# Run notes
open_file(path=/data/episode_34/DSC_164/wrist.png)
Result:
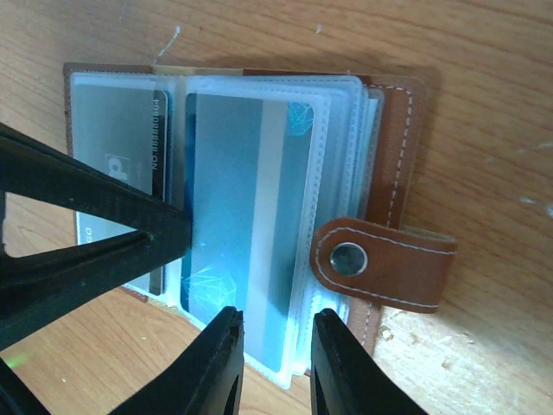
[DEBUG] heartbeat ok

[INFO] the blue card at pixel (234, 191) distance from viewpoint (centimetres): 11.1
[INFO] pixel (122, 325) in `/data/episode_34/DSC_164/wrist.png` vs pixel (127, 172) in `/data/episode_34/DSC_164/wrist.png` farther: pixel (122, 325) in `/data/episode_34/DSC_164/wrist.png`
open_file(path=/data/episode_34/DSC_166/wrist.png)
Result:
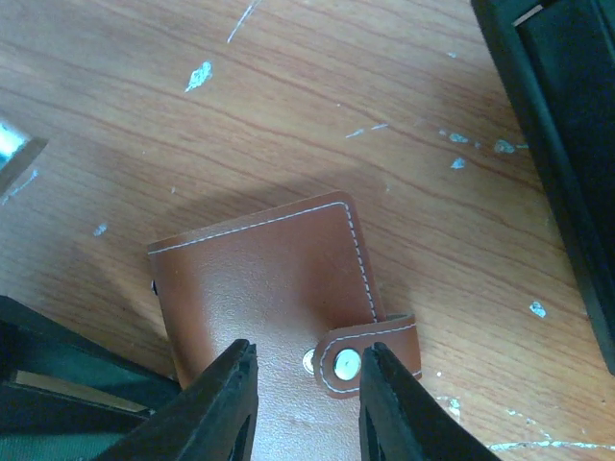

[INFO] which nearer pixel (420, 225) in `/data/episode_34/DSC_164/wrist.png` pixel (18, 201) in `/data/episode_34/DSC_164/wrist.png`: pixel (420, 225) in `/data/episode_34/DSC_164/wrist.png`
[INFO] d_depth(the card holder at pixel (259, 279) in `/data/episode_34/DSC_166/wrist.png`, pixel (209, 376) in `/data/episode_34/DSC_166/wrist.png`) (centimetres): 5.6
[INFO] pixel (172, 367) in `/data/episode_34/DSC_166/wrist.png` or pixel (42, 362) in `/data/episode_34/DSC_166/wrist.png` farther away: pixel (172, 367) in `/data/episode_34/DSC_166/wrist.png`
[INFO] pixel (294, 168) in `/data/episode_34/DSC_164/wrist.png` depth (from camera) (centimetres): 9.8
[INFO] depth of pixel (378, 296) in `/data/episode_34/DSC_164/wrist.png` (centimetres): 9.2
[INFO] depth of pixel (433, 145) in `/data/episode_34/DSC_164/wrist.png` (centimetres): 9.5
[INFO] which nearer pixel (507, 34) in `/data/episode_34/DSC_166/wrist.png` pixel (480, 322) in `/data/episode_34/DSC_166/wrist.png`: pixel (507, 34) in `/data/episode_34/DSC_166/wrist.png`
